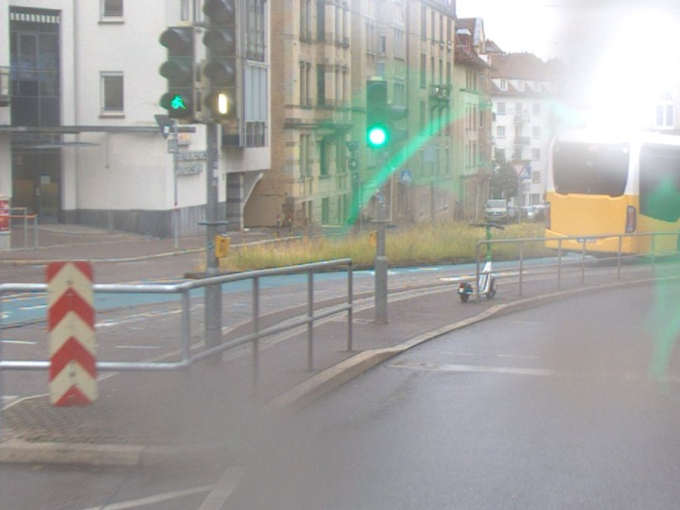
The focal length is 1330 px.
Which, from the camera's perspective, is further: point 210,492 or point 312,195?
point 312,195

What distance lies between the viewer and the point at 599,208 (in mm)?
32730

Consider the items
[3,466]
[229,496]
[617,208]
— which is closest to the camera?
[229,496]

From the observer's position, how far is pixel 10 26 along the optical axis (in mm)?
46145

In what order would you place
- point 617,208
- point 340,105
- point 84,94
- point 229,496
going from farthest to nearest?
point 340,105 → point 84,94 → point 617,208 → point 229,496

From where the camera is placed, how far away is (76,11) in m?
48.9

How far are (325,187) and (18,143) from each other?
2462 cm

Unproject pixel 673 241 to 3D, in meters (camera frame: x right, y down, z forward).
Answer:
(8.69, -0.33, 34.06)

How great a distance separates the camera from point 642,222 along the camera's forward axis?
32483mm

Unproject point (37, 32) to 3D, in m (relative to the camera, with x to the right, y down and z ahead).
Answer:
(-10.62, -7.51, 48.31)

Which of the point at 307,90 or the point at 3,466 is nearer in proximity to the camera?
the point at 3,466

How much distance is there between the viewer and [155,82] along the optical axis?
159 feet

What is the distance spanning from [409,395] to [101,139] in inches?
1566

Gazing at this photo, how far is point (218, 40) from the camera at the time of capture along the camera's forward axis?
176 feet

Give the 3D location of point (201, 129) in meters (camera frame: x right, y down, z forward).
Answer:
(-5.26, -4.59, 51.80)

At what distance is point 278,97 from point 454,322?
47.9 meters

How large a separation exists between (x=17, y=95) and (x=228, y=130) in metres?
9.61

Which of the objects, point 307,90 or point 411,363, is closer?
point 411,363

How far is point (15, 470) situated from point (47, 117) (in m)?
41.8

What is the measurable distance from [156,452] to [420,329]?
28.5ft

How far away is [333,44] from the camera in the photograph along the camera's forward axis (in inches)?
2682

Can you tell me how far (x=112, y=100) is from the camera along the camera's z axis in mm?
55006

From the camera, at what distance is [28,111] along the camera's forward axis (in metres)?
48.0
